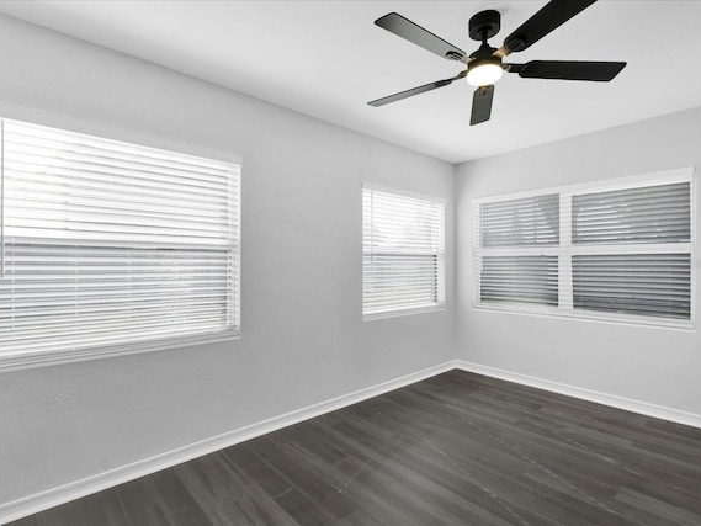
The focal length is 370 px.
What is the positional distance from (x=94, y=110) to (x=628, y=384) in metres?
4.97

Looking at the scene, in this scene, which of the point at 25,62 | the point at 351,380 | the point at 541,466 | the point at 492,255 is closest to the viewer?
the point at 25,62

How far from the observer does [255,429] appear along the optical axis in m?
3.00

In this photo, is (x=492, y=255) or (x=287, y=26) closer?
(x=287, y=26)

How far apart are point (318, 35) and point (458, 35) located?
840 mm

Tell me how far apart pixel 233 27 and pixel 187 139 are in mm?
856

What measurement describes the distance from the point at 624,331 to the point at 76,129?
4.80m

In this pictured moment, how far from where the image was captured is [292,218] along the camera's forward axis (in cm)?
326

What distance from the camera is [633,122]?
11.9 feet

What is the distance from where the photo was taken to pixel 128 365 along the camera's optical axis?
2.39 metres

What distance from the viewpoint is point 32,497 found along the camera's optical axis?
2039 millimetres

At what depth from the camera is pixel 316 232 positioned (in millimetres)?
3440

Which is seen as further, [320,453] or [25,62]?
[320,453]

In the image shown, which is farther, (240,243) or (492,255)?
(492,255)

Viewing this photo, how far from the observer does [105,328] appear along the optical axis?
2.31 meters

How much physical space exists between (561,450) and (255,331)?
251cm

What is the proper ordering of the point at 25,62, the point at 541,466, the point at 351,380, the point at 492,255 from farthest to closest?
1. the point at 492,255
2. the point at 351,380
3. the point at 541,466
4. the point at 25,62

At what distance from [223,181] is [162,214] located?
0.55 meters

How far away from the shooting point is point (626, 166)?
3.68 meters

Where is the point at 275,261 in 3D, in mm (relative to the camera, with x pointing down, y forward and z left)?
(-11, 3137, 641)

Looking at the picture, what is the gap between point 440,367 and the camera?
4785 millimetres

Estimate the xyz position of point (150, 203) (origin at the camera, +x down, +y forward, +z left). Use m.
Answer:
(-0.40, 2.50, 1.36)

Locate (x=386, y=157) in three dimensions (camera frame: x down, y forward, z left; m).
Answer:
(-1.18, 4.15, -0.40)
